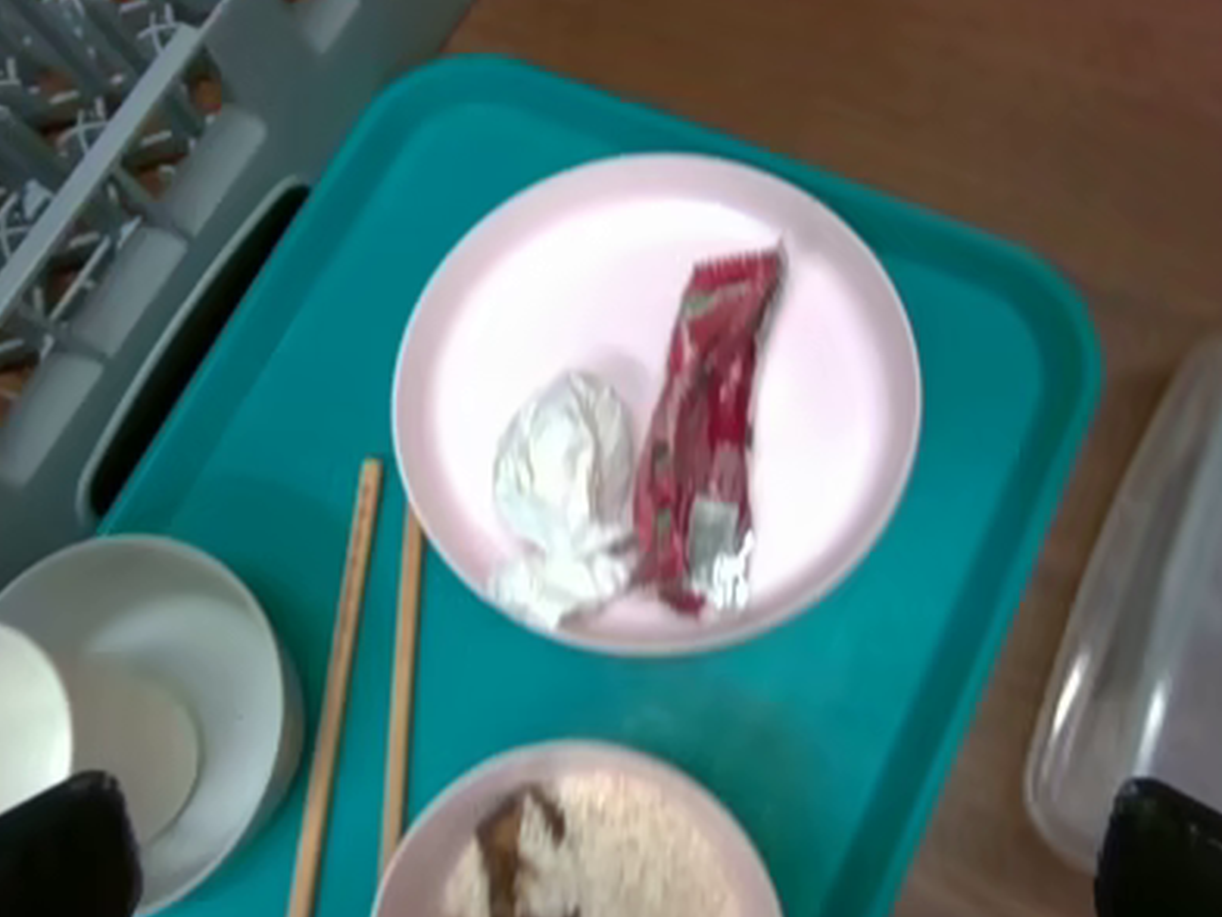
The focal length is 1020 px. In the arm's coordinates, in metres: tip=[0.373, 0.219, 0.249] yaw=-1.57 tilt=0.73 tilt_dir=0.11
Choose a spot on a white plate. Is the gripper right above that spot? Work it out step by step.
White plate: pixel (553, 291)
Spot straight below the gripper: (682, 791)
Gap right in the image ≈ -0.048 m
Gap up in the image ≈ 0.177 m
Image right, in the arm's axes = (cos(yaw), sin(yaw)) = (cos(-1.57), sin(-1.57)) = (0.001, -1.000)
Image up, in the arm's axes = (-sin(yaw), cos(yaw)) = (1.000, 0.001)
Move = gap right × image right + gap up × image up = -0.048 × (0.001, -1.000) + 0.177 × (1.000, 0.001) = (0.177, 0.048) m
Target = tip + move = (0.373, 0.219) + (0.177, 0.048) = (0.550, 0.267) m
Length of the move = √(0.177² + 0.048²) = 0.183 m
Lined up (within 0.02 m)? 0.183 ≥ 0.02, so no
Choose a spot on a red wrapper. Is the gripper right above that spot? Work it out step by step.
Red wrapper: pixel (693, 469)
Spot straight below the gripper: (682, 791)
Gap right in the image ≈ 0.004 m
Gap up in the image ≈ 0.105 m
Image right, in the arm's axes = (cos(yaw), sin(yaw)) = (cos(-1.57), sin(-1.57)) = (0.001, -1.000)
Image up, in the arm's axes = (-sin(yaw), cos(yaw)) = (1.000, 0.001)
Move = gap right × image right + gap up × image up = 0.004 × (0.001, -1.000) + 0.105 × (1.000, 0.001) = (0.105, -0.004) m
Target = tip + move = (0.373, 0.219) + (0.105, -0.004) = (0.478, 0.215) m
Length of the move = √(0.105² + (-0.004)²) = 0.105 m
Lined up (within 0.02 m)? 0.105 ≥ 0.02, so no
